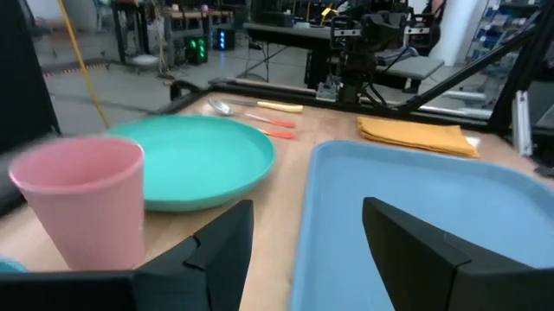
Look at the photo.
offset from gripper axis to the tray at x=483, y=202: right by 0.284 metres, down by 0.142 metres
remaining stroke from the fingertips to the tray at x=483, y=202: 0.260 metres
